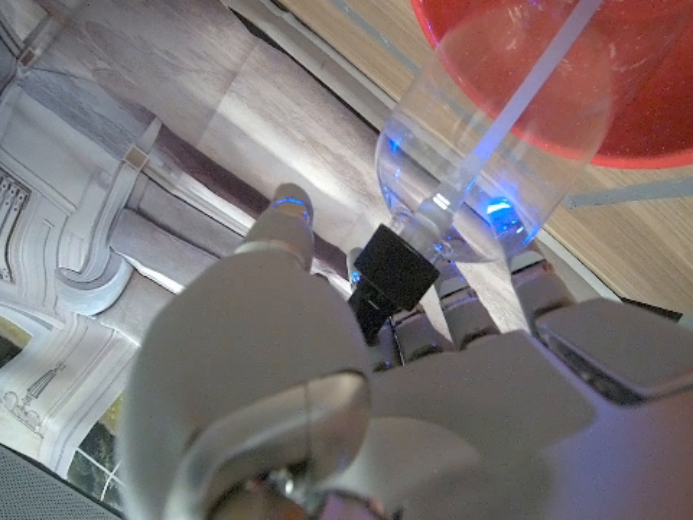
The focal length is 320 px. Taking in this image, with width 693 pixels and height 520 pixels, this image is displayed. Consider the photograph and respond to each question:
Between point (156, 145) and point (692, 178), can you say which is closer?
point (692, 178)

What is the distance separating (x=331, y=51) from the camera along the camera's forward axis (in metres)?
0.465

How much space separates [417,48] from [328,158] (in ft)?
0.581

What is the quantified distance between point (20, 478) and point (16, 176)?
4.014 feet

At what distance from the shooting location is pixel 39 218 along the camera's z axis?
1.661 ft

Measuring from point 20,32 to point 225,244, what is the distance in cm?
36.5

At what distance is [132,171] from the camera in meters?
0.482

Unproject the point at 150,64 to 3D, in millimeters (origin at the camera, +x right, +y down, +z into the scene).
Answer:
(-262, -242, 471)

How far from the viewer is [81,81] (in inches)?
18.92

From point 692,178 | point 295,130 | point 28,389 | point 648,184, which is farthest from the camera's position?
point 28,389

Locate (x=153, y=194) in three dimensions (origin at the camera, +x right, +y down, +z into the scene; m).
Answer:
(-0.270, -0.084, 0.483)

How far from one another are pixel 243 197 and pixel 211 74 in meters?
0.152

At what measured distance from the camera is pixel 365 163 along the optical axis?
0.449 m

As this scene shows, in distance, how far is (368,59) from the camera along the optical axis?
41.6 cm

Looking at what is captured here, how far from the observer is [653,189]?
0.786 ft

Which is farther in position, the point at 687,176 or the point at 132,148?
the point at 132,148

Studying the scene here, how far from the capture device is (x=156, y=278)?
546 millimetres
